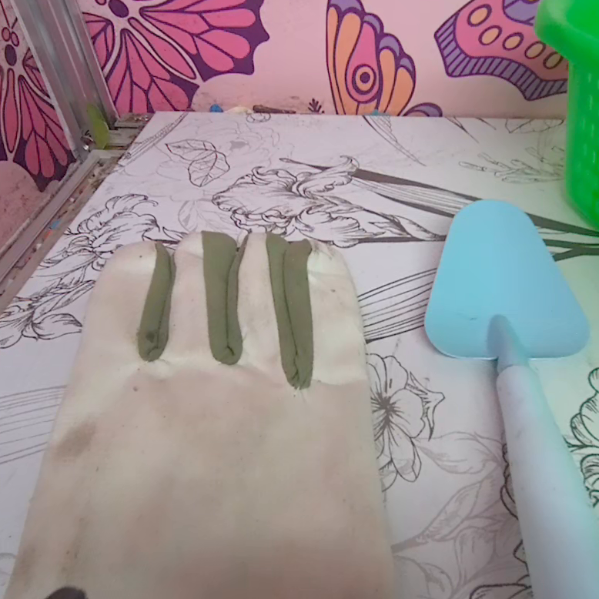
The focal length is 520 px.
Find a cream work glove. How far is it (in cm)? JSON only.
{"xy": [215, 483], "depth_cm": 19.5}
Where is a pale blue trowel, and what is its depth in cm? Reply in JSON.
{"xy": [507, 291], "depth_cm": 24.9}
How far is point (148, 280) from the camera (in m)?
0.264
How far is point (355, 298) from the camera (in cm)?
26.0
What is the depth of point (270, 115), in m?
0.405
